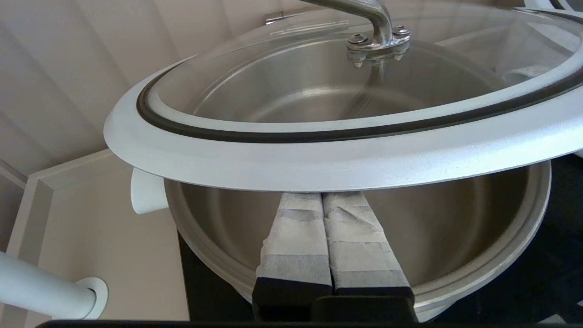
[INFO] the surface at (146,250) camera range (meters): 0.327
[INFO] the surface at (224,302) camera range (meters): 0.283
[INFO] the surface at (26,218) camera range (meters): 0.366
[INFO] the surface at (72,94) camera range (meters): 0.405
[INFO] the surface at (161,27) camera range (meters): 0.384
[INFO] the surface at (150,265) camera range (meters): 0.315
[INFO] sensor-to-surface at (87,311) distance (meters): 0.293
